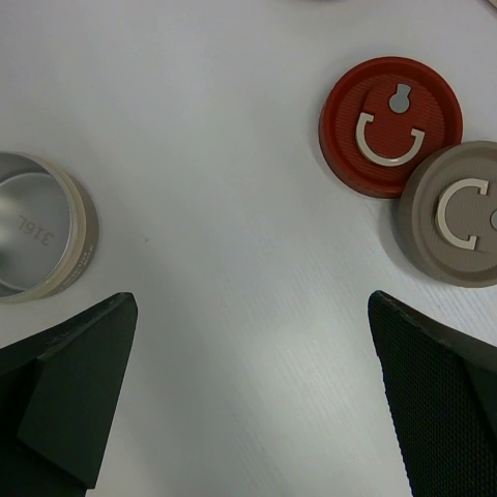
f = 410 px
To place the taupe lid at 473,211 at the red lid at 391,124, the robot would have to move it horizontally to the left in the image.
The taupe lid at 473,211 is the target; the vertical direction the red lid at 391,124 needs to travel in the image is down.
